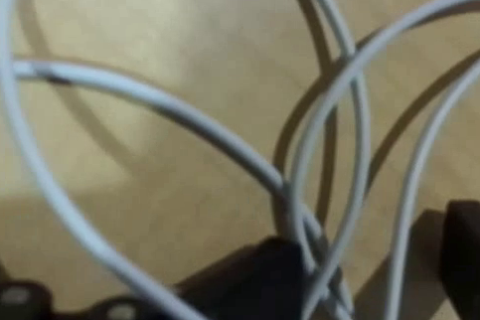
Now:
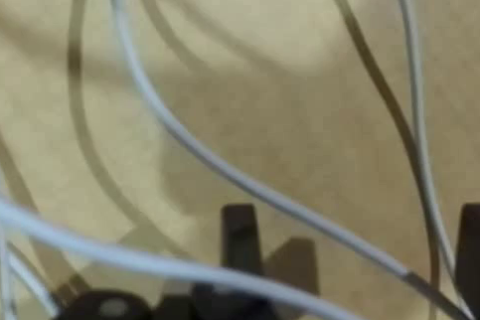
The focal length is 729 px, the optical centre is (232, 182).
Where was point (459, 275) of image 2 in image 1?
moved
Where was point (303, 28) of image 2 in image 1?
out of view
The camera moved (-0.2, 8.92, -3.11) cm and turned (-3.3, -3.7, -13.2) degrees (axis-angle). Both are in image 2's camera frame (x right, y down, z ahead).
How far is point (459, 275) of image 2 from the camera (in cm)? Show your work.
In image 1: it moved, so can't triangulate
Estimated depth ≈ 17.0 cm
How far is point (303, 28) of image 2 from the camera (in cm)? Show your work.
In image 1: out of view, so can't triangulate
Estimated depth ≈ 19.5 cm
